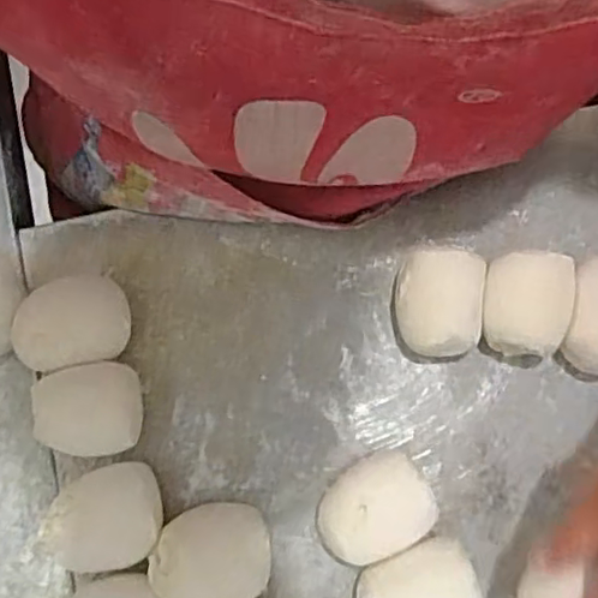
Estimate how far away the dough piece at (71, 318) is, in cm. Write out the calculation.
Edge pixels: (11, 324), (132, 324)
Physical size ≈ 7.4 cm
Apparent size = 132 - 11 = 121 px
Focal length ≈ 730 px
Depth = focal length × physical size / apparent size = 730 × 7.4 / 121 = 44.6 cm
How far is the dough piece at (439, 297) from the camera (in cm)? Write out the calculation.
Edge pixels: (438, 248), (438, 361)
Physical size ≈ 6.8 cm
Apparent size = 361 - 248 = 113 px
Depth = focal length × physical size / apparent size = 730 × 6.8 / 113 = 43.9 cm
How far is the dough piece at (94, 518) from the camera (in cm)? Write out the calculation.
Edge pixels: (42, 521), (164, 521)
Physical size ≈ 6.8 cm
Apparent size = 164 - 42 = 122 px
Depth = focal length × physical size / apparent size = 730 × 6.8 / 122 = 40.7 cm
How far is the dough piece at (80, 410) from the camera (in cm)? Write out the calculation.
Edge pixels: (31, 409), (144, 409)
Physical size ≈ 6.7 cm
Apparent size = 144 - 31 = 113 px
Depth = focal length × physical size / apparent size = 730 × 6.7 / 113 = 43.3 cm
